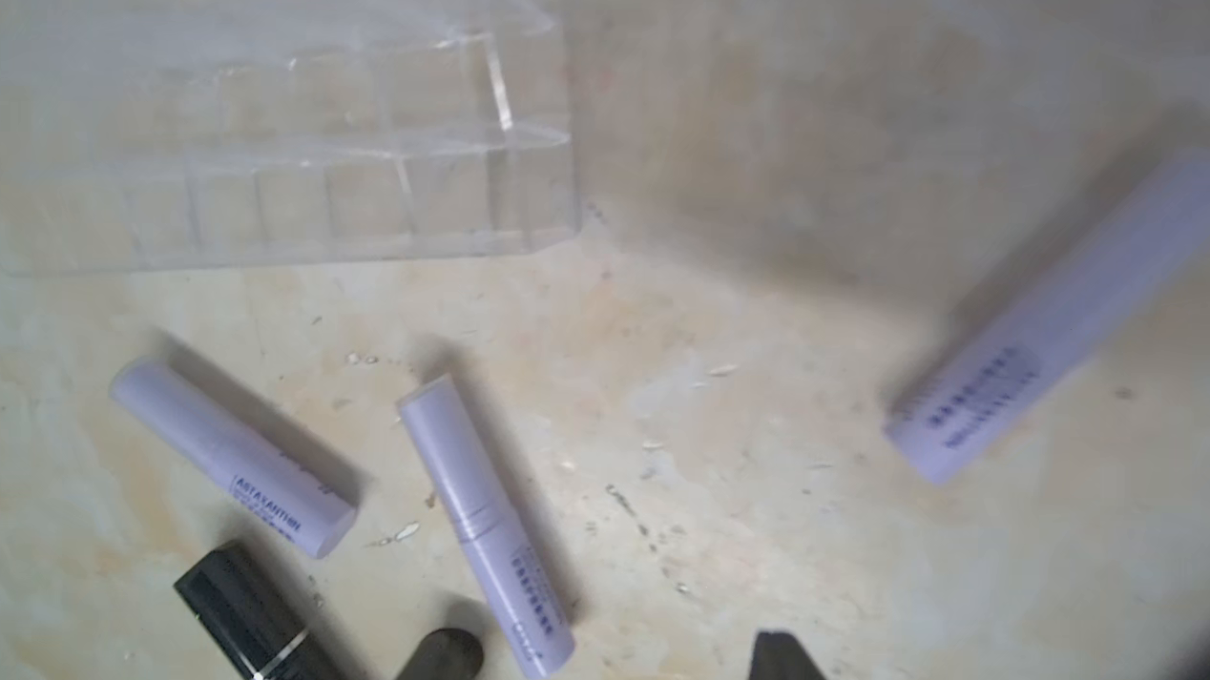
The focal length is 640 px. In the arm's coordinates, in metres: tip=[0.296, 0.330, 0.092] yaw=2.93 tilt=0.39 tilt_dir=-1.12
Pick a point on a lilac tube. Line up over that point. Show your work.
Lilac tube: at (489, 530)
Spot straight below the gripper: (676, 445)
Error right in the image ≈ -0.050 m
Error up in the image ≈ -0.025 m
Image right, in the arm's axes = (cos(yaw), sin(yaw)) = (cos(2.93), sin(2.93)) = (-0.978, 0.210)
Image up, in the arm's axes = (-sin(yaw), cos(yaw)) = (-0.210, -0.978)
Move = error right × image right + error up × image up = -0.050 × (-0.978, 0.210) + (-0.025) × (-0.210, -0.978) = (0.054, 0.014) m
New position = tip + move = (0.296, 0.330) + (0.054, 0.014) = (0.350, 0.344) m
Distance to move = √(0.054² + 0.014²) = 0.056 m
Already lined up (within 0.02 m)? 0.056 ≥ 0.02, so no
